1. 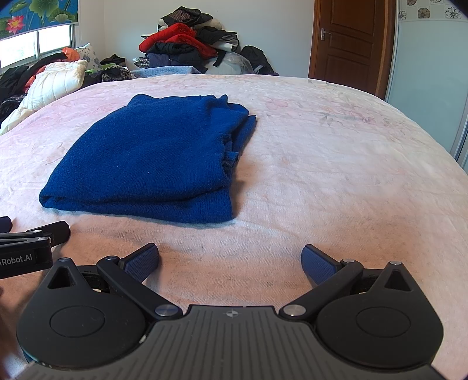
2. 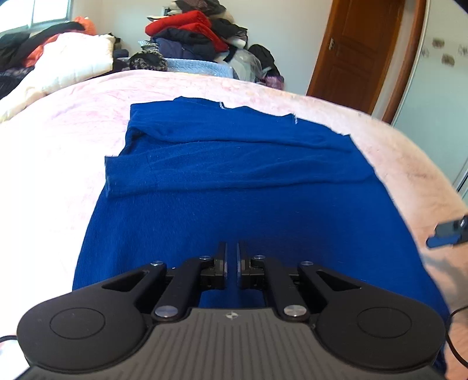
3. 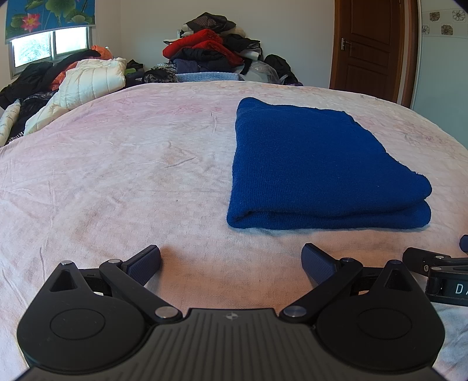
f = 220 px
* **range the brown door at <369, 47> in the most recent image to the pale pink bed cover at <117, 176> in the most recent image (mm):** 2674
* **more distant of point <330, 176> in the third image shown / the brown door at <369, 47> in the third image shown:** brown door at <369, 47> in the third image shown
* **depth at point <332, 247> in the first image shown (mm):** 148
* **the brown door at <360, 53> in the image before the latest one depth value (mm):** 1741
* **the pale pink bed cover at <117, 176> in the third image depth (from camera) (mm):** 223
